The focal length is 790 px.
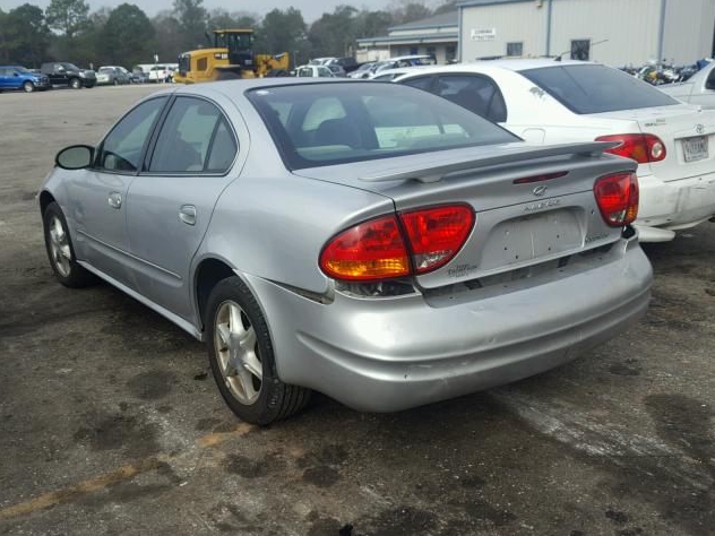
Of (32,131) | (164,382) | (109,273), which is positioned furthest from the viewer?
(32,131)

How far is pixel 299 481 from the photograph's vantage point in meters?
3.10

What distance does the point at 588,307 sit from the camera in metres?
3.17

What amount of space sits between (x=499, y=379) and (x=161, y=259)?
1898 millimetres

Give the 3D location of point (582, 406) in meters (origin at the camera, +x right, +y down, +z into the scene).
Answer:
(1.04, 0.64, 3.66)

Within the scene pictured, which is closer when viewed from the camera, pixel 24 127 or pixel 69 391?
pixel 69 391

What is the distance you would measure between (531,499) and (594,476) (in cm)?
31

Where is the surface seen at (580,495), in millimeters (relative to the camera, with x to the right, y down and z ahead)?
(829, 846, 2920)

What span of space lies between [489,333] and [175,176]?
1898mm

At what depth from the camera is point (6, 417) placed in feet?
12.3

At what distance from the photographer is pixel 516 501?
9.50ft

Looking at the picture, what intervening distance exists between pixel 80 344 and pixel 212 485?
1989 mm

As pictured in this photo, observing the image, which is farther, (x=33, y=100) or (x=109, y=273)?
(x=33, y=100)

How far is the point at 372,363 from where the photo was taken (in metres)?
2.79

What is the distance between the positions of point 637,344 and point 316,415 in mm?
1932

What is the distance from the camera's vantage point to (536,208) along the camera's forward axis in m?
3.08

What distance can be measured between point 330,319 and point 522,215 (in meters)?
0.85

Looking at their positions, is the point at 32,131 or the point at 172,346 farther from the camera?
the point at 32,131

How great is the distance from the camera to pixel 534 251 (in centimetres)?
312

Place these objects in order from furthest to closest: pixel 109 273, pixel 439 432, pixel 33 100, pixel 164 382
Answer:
pixel 33 100 → pixel 109 273 → pixel 164 382 → pixel 439 432

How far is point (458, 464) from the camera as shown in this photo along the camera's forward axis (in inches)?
125

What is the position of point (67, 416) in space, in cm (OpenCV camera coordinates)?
(-137, 70, 373)

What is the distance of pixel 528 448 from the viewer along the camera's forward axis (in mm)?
3281
